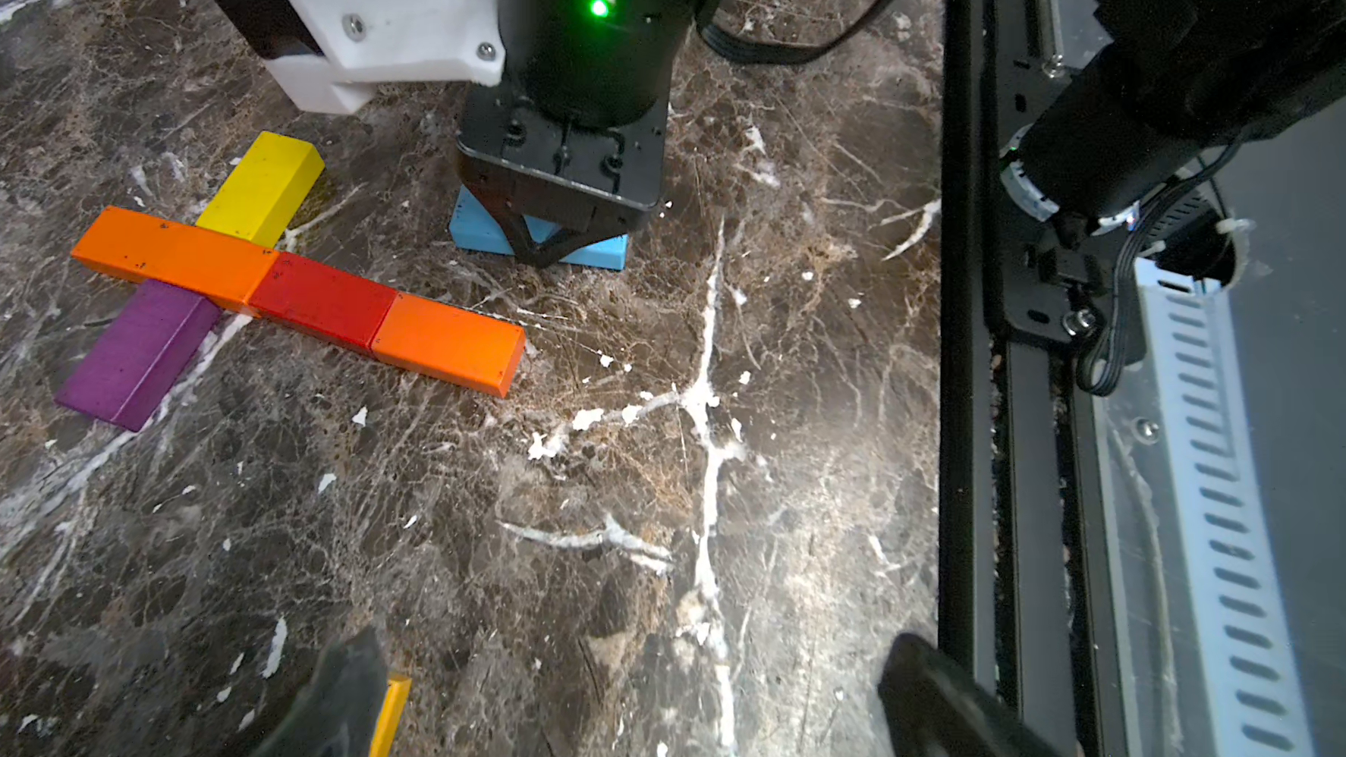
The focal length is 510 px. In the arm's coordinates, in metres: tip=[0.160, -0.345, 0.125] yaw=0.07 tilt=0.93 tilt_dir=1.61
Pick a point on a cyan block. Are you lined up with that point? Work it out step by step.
Cyan block: pixel (476, 232)
Going straight down, the gripper lands at: (610, 647)
Gap right in the image: about -0.067 m
Gap up in the image: about 0.170 m
Image right, in the arm's axes = (cos(yaw), sin(yaw)) = (cos(0.07), sin(0.07)) = (0.998, 0.070)
Image up, in the arm's axes = (-sin(yaw), cos(yaw)) = (-0.070, 0.998)
Move = gap right * image right + gap up * image up = -0.067 * (0.998, 0.070) + 0.170 * (-0.070, 0.998) = (-0.079, 0.165) m
Goal = tip + move = (0.160, -0.345) + (-0.079, 0.165) = (0.081, -0.180) m
Length of the move = sqrt((-0.079)^2 + 0.165^2) = 0.183 m
Lined up (within 0.02 m)? 0.183 >= 0.02, so no
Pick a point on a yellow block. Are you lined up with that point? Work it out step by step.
Yellow block: pixel (253, 206)
Going straight down, the gripper lands at: (610, 647)
Gap right in the image: about -0.175 m
Gap up in the image: about 0.180 m
Image right, in the arm's axes = (cos(yaw), sin(yaw)) = (cos(0.07), sin(0.07)) = (0.998, 0.070)
Image up, in the arm's axes = (-sin(yaw), cos(yaw)) = (-0.070, 0.998)
Move = gap right * image right + gap up * image up = -0.175 * (0.998, 0.070) + 0.180 * (-0.070, 0.998) = (-0.187, 0.167) m
Goal = tip + move = (0.160, -0.345) + (-0.187, 0.167) = (-0.027, -0.178) m
Length of the move = sqrt((-0.187)^2 + 0.167^2) = 0.251 m
Lined up (within 0.02 m)? 0.251 >= 0.02, so no
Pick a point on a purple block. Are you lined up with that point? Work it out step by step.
Purple block: pixel (127, 374)
Going straight down, the gripper lands at: (610, 647)
Gap right in the image: about -0.203 m
Gap up in the image: about 0.095 m
Image right, in the arm's axes = (cos(yaw), sin(yaw)) = (cos(0.07), sin(0.07)) = (0.998, 0.070)
Image up, in the arm's axes = (-sin(yaw), cos(yaw)) = (-0.070, 0.998)
Move = gap right * image right + gap up * image up = -0.203 * (0.998, 0.070) + 0.095 * (-0.070, 0.998) = (-0.209, 0.081) m
Goal = tip + move = (0.160, -0.345) + (-0.209, 0.081) = (-0.049, -0.264) m
Length of the move = sqrt((-0.209)^2 + 0.081^2) = 0.224 m
Lined up (within 0.02 m)? 0.224 >= 0.02, so no
